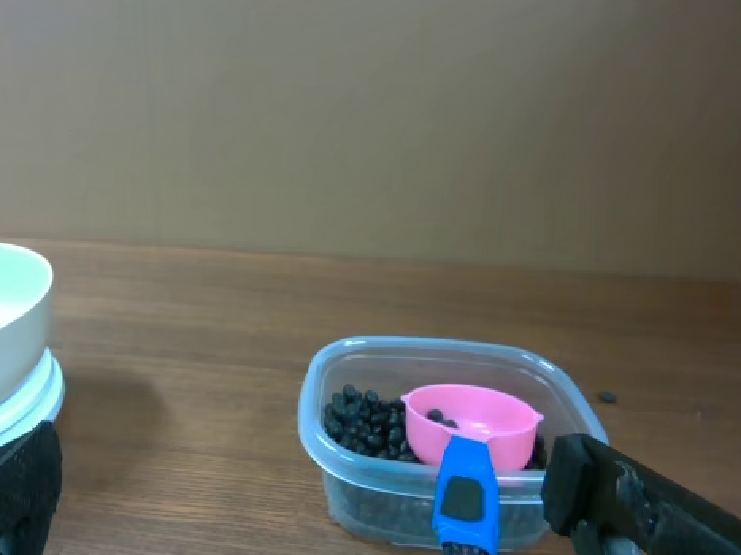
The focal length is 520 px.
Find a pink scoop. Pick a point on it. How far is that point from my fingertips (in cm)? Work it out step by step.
Where the fingertips would meet: pixel (310, 457), depth: about 9.5 cm
Pink scoop: pixel (495, 419), depth: about 32.0 cm
Forward = object depth - fingertip depth = 32.0 - 9.5 = 22.5 cm
Right of the fingertips: about 11.5 cm
Down from the fingertips: about 5.9 cm
Straight-line distance = sqrt(forward^2 + right^2 + down^2) = sqrt(22.5^2 + 11.5^2 + 5.9^2) = 25.9 cm
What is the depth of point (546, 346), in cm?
47.6
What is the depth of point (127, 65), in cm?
56.6
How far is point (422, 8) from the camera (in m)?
0.52
